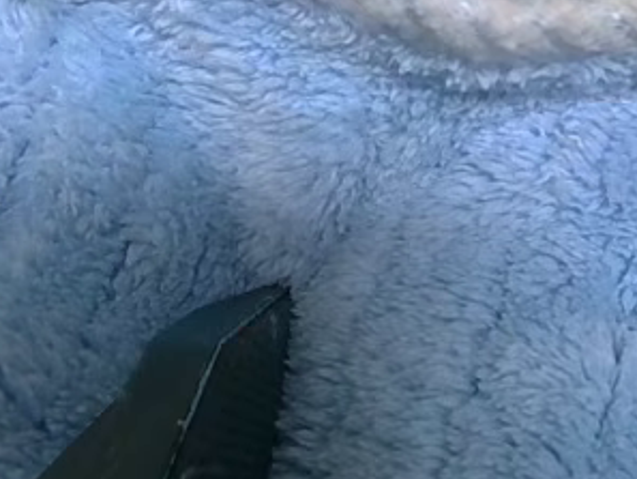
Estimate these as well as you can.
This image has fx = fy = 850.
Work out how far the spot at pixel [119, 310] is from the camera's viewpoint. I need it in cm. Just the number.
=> 9.9
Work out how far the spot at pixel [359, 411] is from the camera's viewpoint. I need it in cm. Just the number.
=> 9.0
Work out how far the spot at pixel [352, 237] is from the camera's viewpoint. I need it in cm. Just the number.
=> 10.2
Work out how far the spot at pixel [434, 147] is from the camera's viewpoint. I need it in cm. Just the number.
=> 10.2
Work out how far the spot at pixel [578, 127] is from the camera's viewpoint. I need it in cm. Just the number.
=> 9.8
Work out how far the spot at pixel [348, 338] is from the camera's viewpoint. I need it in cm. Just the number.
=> 9.6
